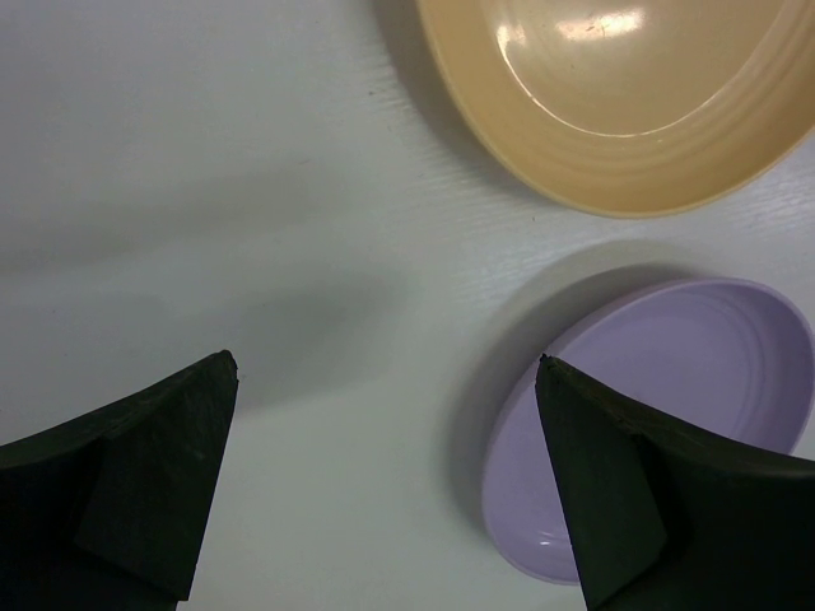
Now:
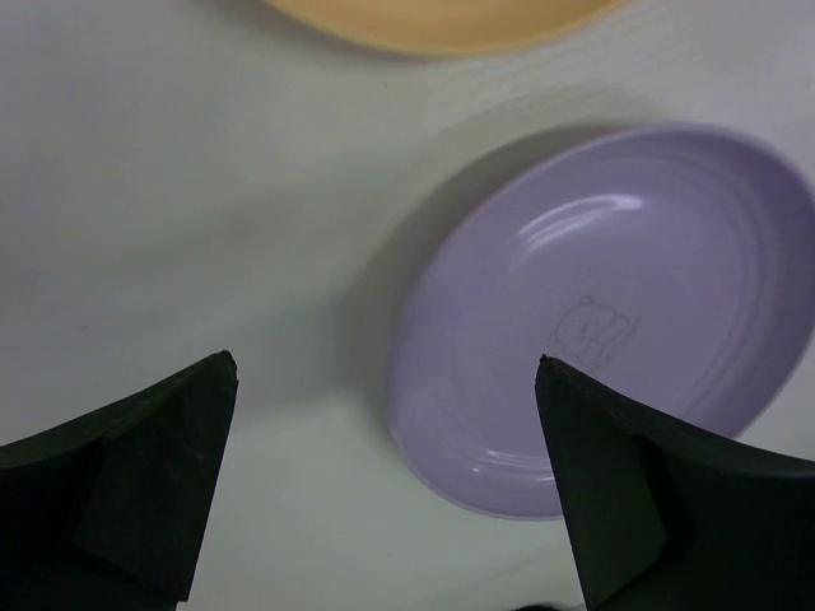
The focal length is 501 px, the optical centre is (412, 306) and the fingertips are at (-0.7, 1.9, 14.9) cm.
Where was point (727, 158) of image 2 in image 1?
[755, 305]
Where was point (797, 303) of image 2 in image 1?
[784, 421]
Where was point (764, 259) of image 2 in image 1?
[764, 383]
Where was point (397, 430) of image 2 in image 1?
[487, 517]
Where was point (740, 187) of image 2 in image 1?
[758, 327]
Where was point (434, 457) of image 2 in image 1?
[514, 532]
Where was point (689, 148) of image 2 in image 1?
[733, 295]
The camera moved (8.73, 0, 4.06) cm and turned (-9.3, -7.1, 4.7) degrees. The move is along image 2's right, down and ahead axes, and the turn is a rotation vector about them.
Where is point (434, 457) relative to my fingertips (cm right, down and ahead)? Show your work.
Same point in image 1: (514, 532)
Lens distortion: small
Corrected for the turn = (514, 532) rotated by (9.3, 7.1, -4.7) degrees = (588, 435)
Parallax in x = 588 - 434 = 154 px
Pixels from centre = 588 - 412 = 176 px
Depth = (focal length * move right - pixels from centre * move ahead) / parallax = (501 * 8.73 - 176 * 4.06) / 154 = (4373.73 - 714.56) / 154 = 3659.17 / 154 = 23.8 cm
Right of the camera = (x - centre x) * depth / focal length = (434 - 412) * 23.8 / 501 = 1.0 cm
Down from the camera = (y - centre y) * depth / focal length = (457 - 306) * 23.8 / 501 = 7.2 cm
From the fingertips = (right, down, depth) - fingertips = (1.0, 7.2, 23.8) - (-0.7, 1.9, 14.9) = (1.7, 5.3, 8.9) cm
Between the fingers? no
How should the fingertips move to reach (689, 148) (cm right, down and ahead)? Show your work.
Same point in image 1: (733, 295)
Lens distortion: small
Corrected for the turn = (733, 295) rotated by (9.3, 7.1, -4.7) degrees = (832, 175)
Parallax in x = 832 - 689 = 143 px
Pixels from centre = 832 - 412 = 420 px
Depth = (focal length * move right - pixels from centre * move ahead) / parallax = (501 * 8.73 - 420 * 4.06) / 143 = (4373.73 - 1705.2) / 143 = 2668.53 / 143 = 18.7 cm
Right of the camera = (x - centre x) * depth / focal length = (689 - 412) * 18.7 / 501 = 10.3 cm
Down from the camera = (y - centre y) * depth / focal length = (148 - 306) * 18.7 / 501 = -5.9 cm
From the fingertips = (right, down, depth) - fingertips = (10.3, -5.9, 18.7) - (-0.7, 1.9, 14.9) = (11.0, -7.8, 3.8) cm
Between the fingers? no
